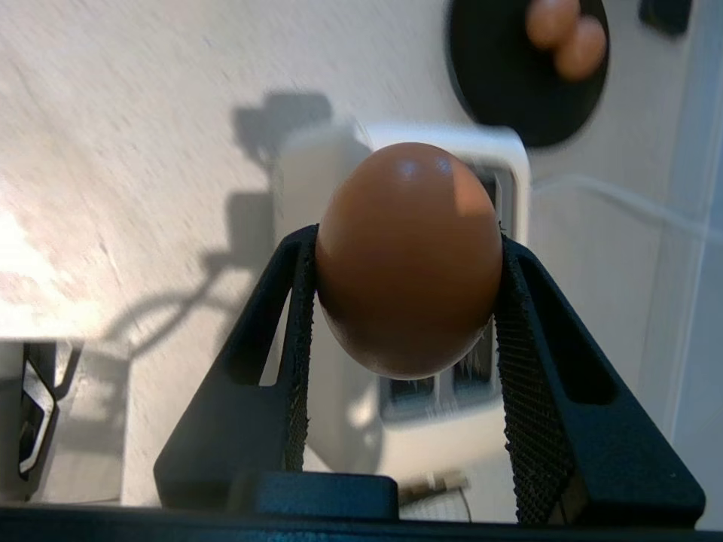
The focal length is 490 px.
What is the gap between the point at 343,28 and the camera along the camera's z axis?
40.7 centimetres

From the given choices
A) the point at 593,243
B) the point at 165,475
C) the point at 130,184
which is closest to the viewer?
the point at 165,475

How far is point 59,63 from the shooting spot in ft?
1.062

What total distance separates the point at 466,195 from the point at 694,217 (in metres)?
0.620

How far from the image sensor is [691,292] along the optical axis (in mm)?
586

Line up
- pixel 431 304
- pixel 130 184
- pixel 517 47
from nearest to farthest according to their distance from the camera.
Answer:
pixel 431 304 → pixel 130 184 → pixel 517 47

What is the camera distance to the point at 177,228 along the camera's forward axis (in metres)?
0.367

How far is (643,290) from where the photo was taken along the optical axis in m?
0.607

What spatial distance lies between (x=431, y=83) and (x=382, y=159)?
0.380 meters

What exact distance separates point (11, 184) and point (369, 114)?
272 mm

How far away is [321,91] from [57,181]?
209 millimetres

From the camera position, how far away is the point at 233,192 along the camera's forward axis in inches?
15.04

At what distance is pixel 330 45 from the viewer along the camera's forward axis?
40.3cm

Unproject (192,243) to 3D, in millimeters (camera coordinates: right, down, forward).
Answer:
(-129, -21, 373)

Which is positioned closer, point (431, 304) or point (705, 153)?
point (431, 304)

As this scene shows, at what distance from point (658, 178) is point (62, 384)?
0.664 metres

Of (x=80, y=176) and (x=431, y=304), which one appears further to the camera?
(x=80, y=176)

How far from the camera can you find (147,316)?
36.5 cm

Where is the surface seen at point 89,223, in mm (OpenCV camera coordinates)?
(-191, -34, 342)

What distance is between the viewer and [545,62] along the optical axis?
494 mm

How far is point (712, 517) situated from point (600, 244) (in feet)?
1.114

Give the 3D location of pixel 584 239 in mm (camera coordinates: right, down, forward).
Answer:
(252, -35, 551)

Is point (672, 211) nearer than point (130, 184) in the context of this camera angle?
No
